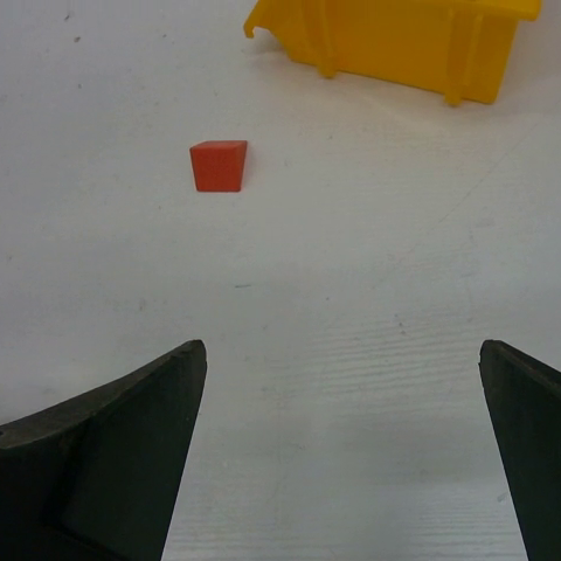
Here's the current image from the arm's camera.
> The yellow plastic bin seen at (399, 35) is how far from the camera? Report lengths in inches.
10.7
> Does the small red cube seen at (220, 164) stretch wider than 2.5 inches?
No.
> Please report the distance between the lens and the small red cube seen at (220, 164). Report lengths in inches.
11.4
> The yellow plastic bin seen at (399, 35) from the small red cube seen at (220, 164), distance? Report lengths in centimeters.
13.4
